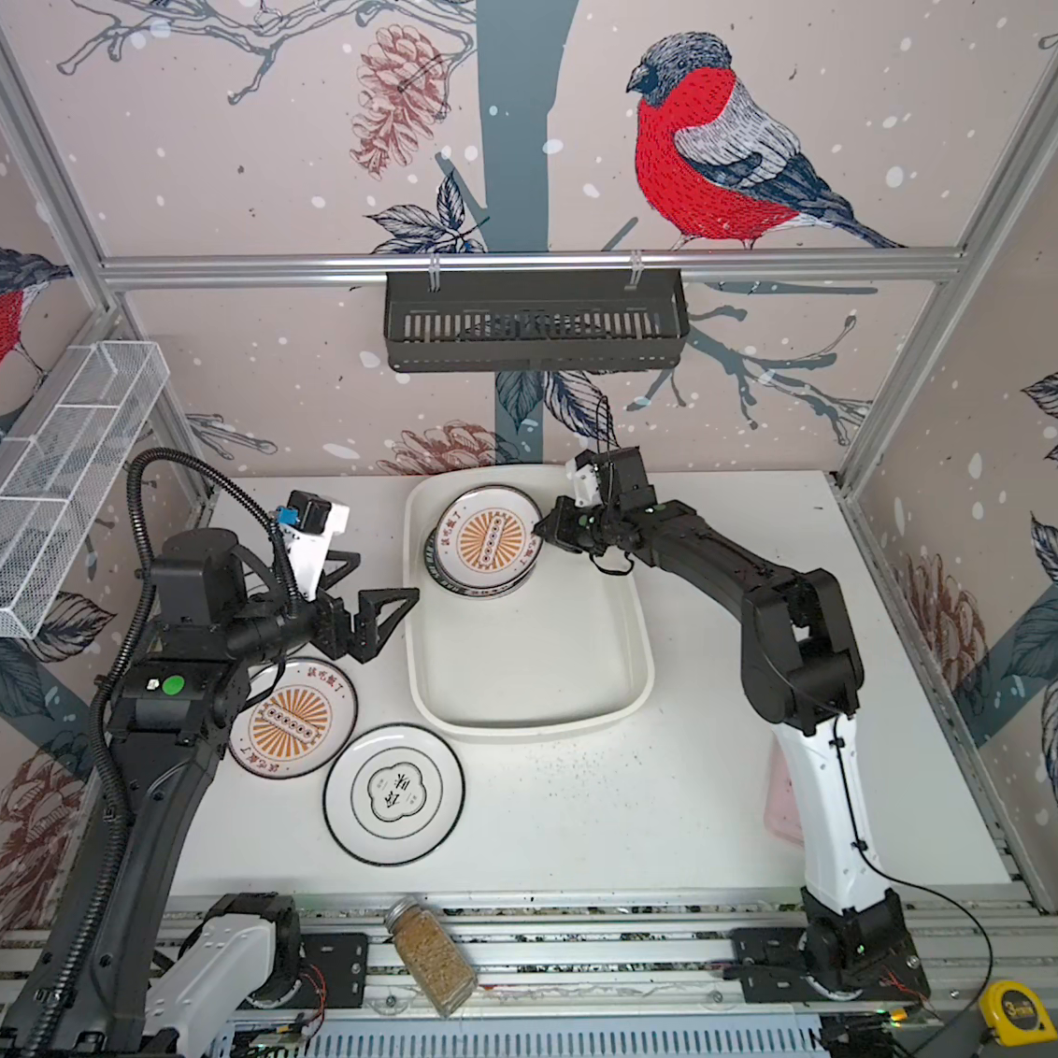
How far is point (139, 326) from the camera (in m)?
1.02
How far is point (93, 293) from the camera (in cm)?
95.0
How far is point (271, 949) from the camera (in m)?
0.65
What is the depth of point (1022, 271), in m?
0.91
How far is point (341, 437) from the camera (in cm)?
120.6
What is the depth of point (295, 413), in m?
1.16
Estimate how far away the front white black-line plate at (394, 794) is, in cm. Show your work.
Endpoints: (344, 744), (444, 844)
Actual size: about 18.2 cm
Apparent size = sqrt((444 - 344)^2 + (844 - 744)^2) = 141 px
Focal length: about 680 px
Depth = focal length * actual size / apparent size = 680 * 18.2 / 141 = 87.8 cm
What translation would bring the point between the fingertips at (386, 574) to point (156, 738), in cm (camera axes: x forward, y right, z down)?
-22.7, -12.6, 10.4
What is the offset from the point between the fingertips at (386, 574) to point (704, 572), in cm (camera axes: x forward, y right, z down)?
1.0, 33.1, -0.1
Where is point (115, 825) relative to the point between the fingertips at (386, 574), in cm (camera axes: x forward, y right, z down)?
-26.5, -13.3, 14.8
